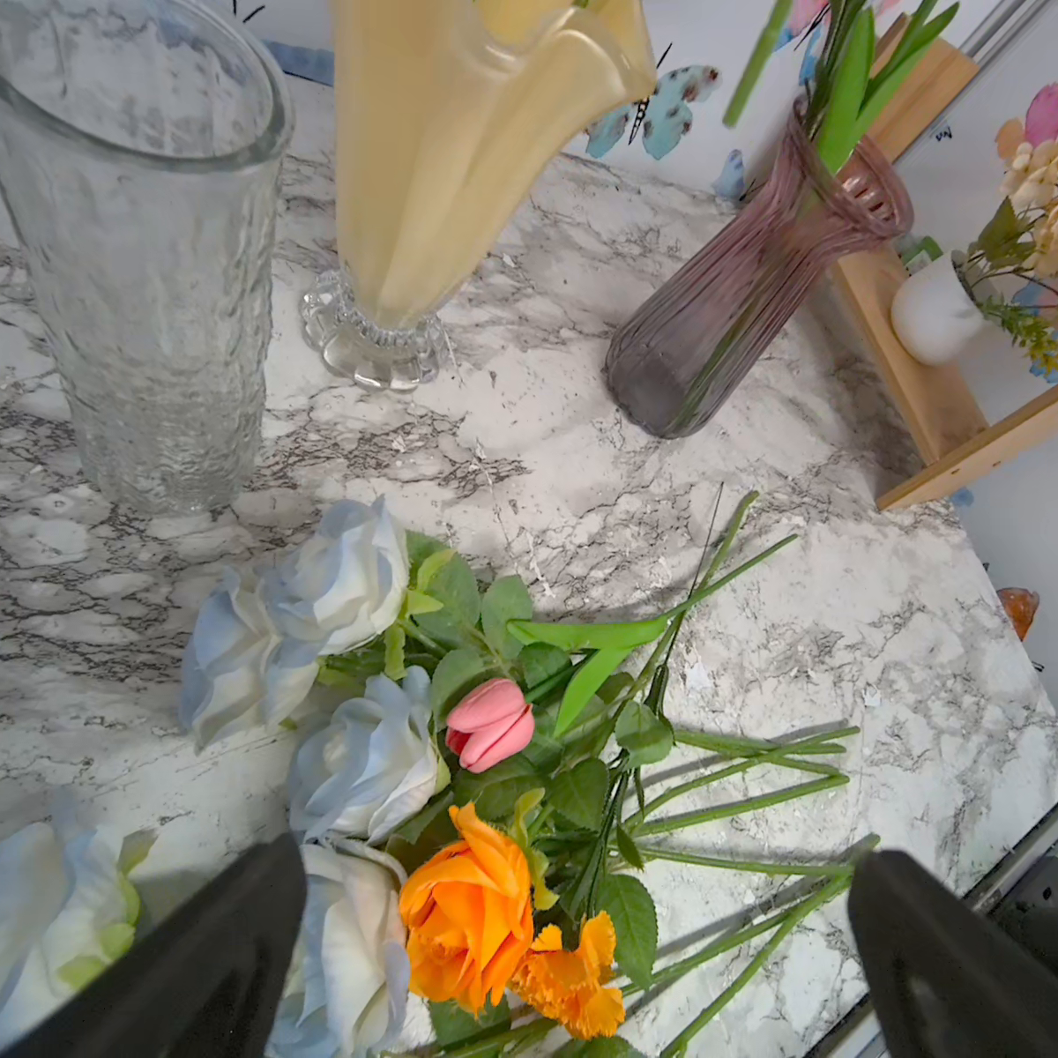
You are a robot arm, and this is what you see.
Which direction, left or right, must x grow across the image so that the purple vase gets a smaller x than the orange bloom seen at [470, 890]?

left

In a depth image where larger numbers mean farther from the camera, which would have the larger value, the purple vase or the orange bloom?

the purple vase

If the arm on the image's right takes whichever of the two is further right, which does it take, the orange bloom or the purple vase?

the purple vase

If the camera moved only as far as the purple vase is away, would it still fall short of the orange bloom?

no

